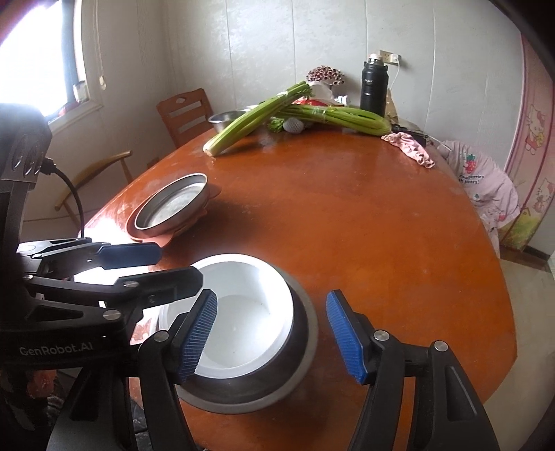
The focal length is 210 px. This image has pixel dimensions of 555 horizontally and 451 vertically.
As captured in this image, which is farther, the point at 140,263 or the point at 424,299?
the point at 424,299

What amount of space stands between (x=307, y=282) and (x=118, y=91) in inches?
53.54

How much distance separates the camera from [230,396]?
0.121m

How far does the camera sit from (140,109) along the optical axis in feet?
3.128

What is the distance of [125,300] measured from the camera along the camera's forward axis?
75 mm

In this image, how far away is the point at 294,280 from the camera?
0.190 metres

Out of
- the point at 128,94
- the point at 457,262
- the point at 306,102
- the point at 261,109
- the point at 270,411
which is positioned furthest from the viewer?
the point at 128,94

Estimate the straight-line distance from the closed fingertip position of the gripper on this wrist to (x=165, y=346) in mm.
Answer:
75

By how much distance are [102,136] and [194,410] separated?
1268mm

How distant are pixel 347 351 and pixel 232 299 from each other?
14.9 cm

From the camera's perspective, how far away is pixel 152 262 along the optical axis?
15.5cm

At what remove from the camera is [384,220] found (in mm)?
307

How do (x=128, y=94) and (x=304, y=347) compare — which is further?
(x=128, y=94)

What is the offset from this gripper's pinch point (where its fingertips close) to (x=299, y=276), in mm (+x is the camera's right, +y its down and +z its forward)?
(29, 9, 117)

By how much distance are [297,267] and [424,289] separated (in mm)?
167

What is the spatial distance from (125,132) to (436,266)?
144.1 centimetres

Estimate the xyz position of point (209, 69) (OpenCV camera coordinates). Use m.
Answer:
(-0.416, -1.083, 1.020)

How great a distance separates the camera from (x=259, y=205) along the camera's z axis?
347 mm

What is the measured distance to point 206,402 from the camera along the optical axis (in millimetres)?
115

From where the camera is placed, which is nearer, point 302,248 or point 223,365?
point 223,365

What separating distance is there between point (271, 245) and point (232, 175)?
22.0 cm

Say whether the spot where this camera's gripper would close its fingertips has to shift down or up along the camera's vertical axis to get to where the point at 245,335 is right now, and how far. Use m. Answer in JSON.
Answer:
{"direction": "down", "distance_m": 0.055}

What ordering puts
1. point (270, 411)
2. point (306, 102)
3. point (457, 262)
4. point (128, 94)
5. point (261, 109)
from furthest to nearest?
1. point (128, 94)
2. point (306, 102)
3. point (261, 109)
4. point (457, 262)
5. point (270, 411)

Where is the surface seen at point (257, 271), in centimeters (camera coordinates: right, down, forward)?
(-1.4, 2.9, 18.2)

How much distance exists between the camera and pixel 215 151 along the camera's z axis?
0.495 metres

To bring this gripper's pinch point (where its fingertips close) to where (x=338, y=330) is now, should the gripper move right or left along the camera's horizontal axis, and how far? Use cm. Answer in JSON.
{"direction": "right", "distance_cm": 3.1}

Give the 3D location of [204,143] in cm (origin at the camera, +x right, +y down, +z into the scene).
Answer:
(-21.7, -29.1, 59.7)
